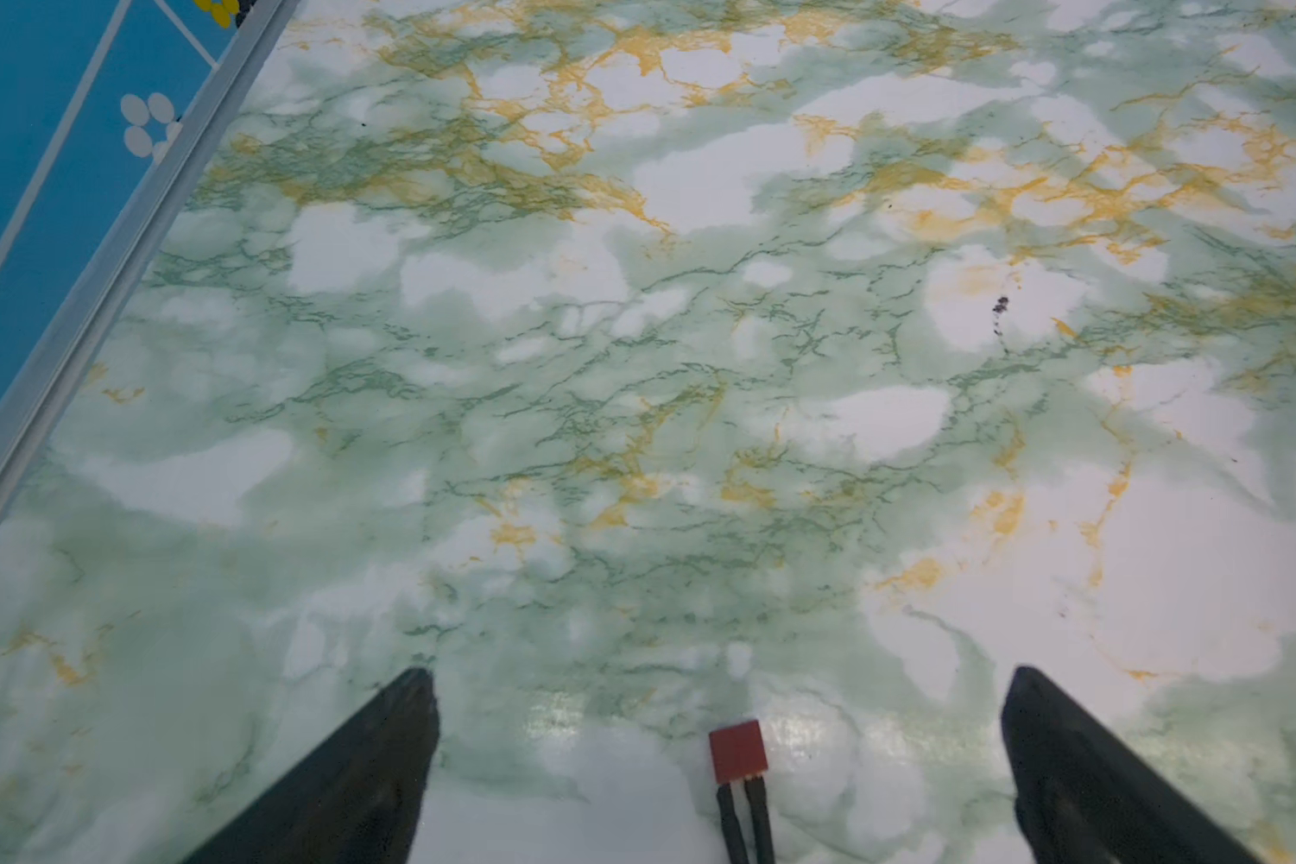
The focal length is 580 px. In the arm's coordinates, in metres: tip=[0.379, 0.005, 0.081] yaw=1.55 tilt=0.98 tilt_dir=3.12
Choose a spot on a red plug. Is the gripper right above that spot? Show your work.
Red plug: pixel (738, 751)
Spot straight below the gripper: (708, 709)
Error right in the picture ≈ 0.008 m
Error up in the picture ≈ -0.009 m
Picture right, in the arm's axes = (cos(yaw), sin(yaw)) = (cos(1.55), sin(1.55)) = (0.021, 1.000)
Picture up, in the arm's axes = (-sin(yaw), cos(yaw)) = (-1.000, 0.021)
Move = error right × picture right + error up × picture up = 0.008 × (0.021, 1.000) + (-0.009) × (-1.000, 0.021) = (0.009, 0.008) m
Goal = tip + move = (0.379, 0.005) + (0.009, 0.008) = (0.388, 0.013) m
Distance to move = √(0.009² + 0.008²) = 0.012 m
Lined up (within 0.02 m)? 0.012 < 0.02, so yes
